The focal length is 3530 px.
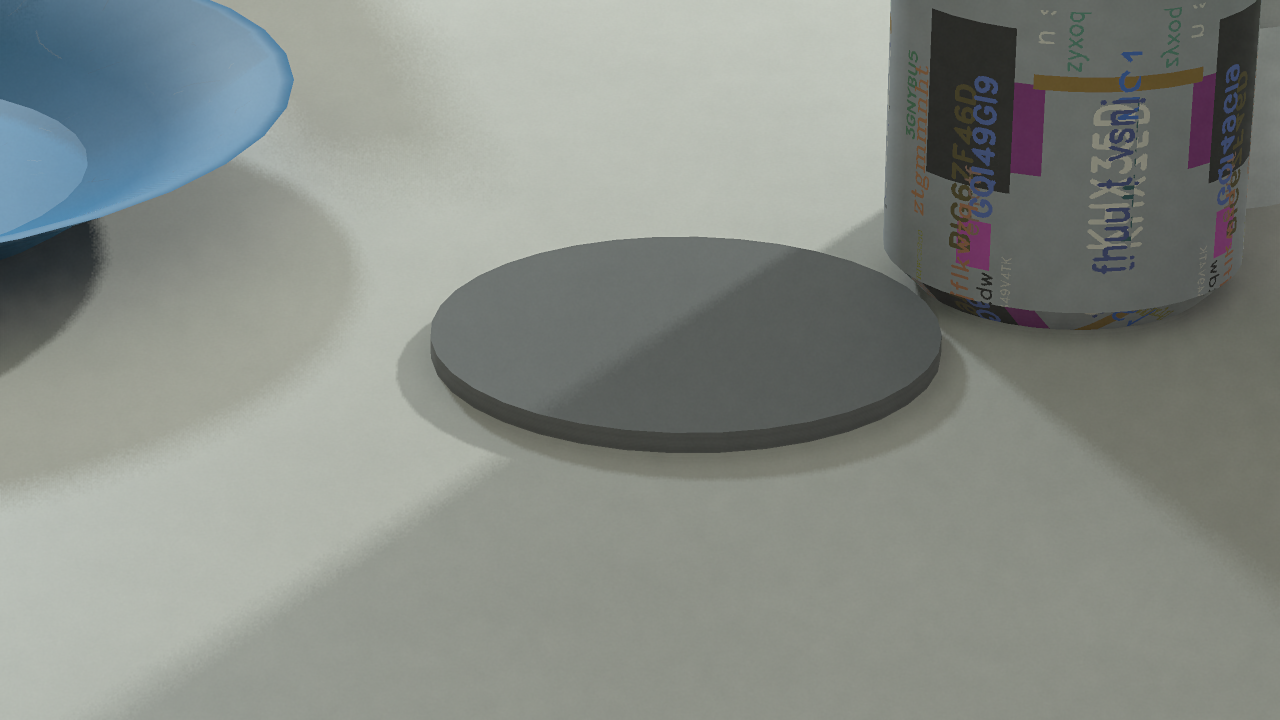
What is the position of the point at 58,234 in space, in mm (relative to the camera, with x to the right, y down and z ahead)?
(-121, -26, 734)

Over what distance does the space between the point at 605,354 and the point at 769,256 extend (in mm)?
60

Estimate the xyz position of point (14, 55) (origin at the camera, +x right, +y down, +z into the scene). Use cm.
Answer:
(-14.4, -7.0, 81.3)

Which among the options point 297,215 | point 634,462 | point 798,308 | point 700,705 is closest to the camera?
point 700,705

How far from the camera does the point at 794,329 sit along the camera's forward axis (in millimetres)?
677

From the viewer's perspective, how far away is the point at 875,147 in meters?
0.785

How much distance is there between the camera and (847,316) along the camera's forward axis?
0.683 m

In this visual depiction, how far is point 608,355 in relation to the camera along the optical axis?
66.5 cm

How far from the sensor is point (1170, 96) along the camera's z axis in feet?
2.185

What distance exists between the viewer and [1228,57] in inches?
26.47

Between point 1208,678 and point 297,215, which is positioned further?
point 297,215

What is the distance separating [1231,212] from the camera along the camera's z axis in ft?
2.262

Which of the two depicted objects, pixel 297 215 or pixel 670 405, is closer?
pixel 670 405

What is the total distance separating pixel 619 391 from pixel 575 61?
0.676 feet

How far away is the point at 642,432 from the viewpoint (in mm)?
633

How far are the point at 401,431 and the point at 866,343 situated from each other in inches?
3.64

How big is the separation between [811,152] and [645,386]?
5.69 inches
